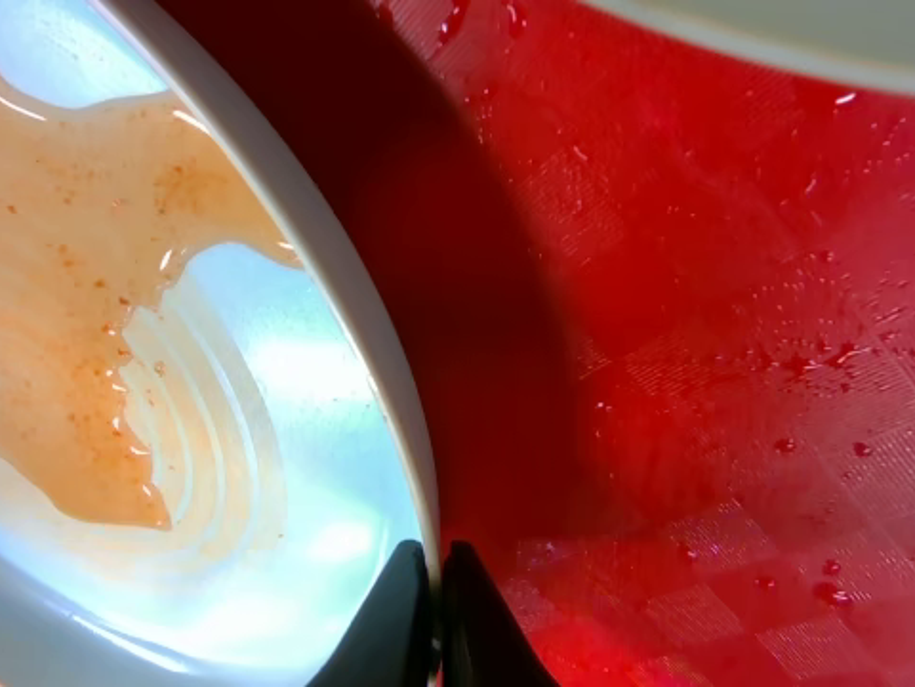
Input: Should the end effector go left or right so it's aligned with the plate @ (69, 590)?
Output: Left.
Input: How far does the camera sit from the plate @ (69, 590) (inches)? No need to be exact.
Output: 6 in.
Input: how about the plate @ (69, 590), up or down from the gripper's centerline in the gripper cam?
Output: Down.
